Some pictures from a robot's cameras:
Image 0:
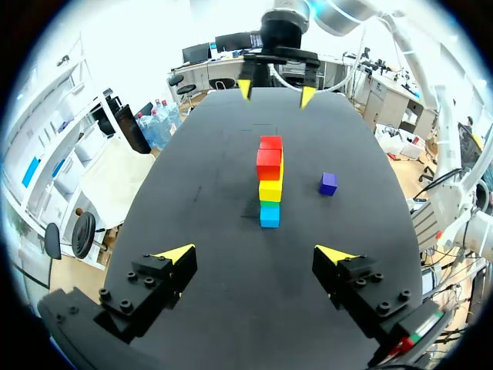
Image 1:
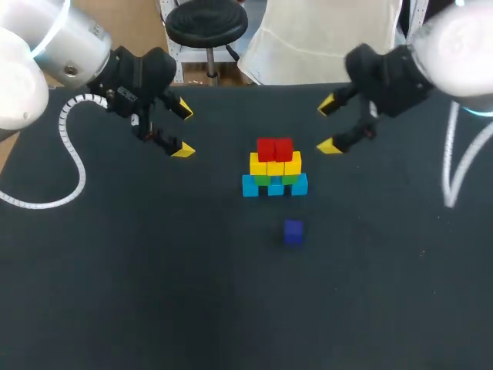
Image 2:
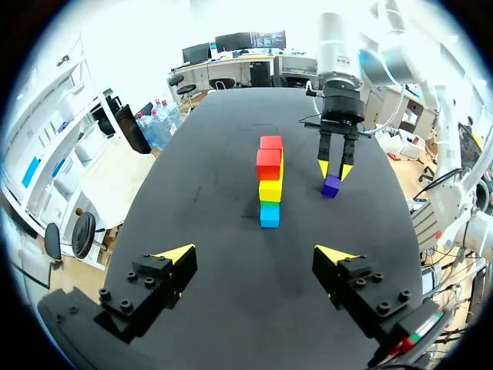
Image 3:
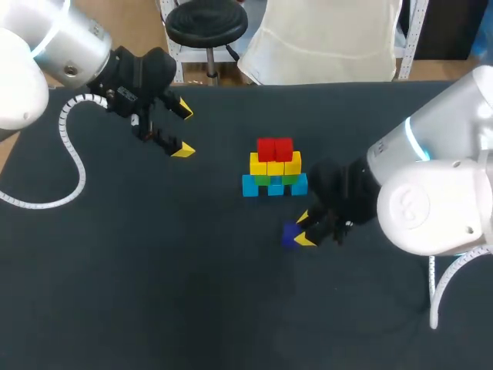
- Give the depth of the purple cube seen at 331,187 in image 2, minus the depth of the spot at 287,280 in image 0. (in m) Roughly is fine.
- 0.06 m
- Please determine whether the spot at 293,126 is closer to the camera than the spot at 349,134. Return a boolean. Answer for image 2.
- False
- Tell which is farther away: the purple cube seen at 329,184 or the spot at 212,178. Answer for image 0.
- The spot at 212,178
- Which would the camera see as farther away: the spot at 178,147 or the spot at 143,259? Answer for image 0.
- The spot at 178,147
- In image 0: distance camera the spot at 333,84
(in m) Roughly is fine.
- 2.25 m
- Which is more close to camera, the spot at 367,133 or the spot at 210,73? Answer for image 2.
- The spot at 367,133
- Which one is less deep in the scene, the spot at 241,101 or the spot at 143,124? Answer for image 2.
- The spot at 241,101
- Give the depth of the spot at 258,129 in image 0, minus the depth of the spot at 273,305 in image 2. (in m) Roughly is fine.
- 0.26 m
